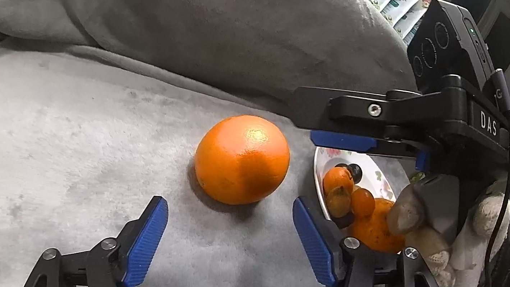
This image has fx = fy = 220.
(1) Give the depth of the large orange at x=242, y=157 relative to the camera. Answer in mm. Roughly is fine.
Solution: 137 mm.
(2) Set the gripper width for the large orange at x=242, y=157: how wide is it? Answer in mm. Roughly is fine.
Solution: 68 mm.
